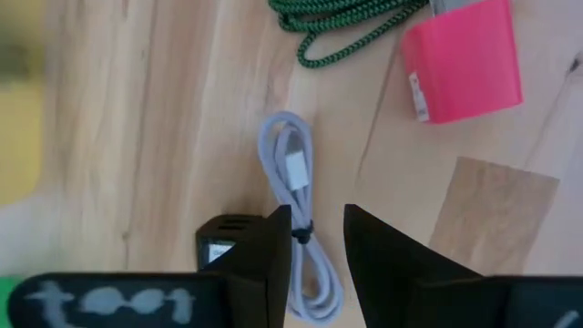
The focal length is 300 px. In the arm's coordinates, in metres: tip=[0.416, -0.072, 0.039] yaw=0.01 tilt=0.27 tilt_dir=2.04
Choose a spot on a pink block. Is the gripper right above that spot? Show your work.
Pink block: pixel (464, 62)
Spot straight below the gripper: (323, 195)
Error right in the image ≈ 0.050 m
Error up in the image ≈ 0.057 m
Image right, in the arm's axes = (cos(yaw), sin(yaw)) = (cos(0.01), sin(0.01)) = (1.000, 0.010)
Image up, in the arm's axes = (-sin(yaw), cos(yaw)) = (-0.010, 1.000)
Move = error right × image right + error up × image up = 0.050 × (1.000, 0.010) + 0.057 × (-0.010, 1.000) = (0.049, 0.058) m
Goal = tip + move = (0.416, -0.072) + (0.049, 0.058) = (0.465, -0.014) m
Distance to move = √(0.049² + 0.058²) = 0.076 m
Lined up (within 0.02 m)? 0.076 ≥ 0.02, so no
